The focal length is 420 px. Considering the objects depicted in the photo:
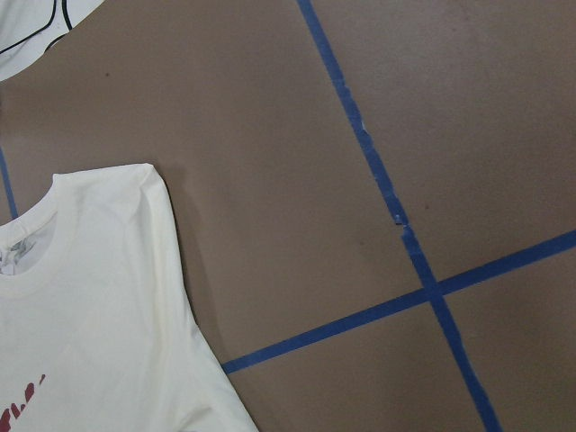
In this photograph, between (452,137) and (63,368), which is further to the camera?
(63,368)

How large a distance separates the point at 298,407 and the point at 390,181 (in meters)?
0.194

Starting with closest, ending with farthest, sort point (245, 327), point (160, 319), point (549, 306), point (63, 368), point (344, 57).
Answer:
point (549, 306) < point (344, 57) < point (245, 327) < point (160, 319) < point (63, 368)

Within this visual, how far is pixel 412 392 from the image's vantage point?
301 millimetres

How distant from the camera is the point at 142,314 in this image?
0.394 meters

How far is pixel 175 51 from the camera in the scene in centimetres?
40.7

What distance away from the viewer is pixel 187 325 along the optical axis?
14.57 inches

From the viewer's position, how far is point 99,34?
0.449m

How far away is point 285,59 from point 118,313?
0.289 m

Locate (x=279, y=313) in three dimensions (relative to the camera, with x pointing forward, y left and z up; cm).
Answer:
(34.6, 0.8, -8.2)

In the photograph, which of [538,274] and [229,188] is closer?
[538,274]

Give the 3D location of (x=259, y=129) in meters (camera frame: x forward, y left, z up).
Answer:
(0.364, 0.026, 0.075)

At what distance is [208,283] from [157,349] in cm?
8.0

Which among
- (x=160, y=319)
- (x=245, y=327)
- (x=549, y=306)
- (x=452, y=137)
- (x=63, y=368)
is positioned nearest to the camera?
(x=549, y=306)

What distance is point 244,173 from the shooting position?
1.208ft

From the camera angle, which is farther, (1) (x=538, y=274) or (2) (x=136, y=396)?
(2) (x=136, y=396)

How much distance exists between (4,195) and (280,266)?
37.2 centimetres

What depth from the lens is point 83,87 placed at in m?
0.455

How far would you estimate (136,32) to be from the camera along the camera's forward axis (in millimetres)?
428

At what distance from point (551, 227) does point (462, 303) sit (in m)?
0.077

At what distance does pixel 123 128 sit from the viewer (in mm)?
428

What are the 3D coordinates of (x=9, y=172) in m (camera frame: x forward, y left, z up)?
(0.496, 0.334, 0.051)
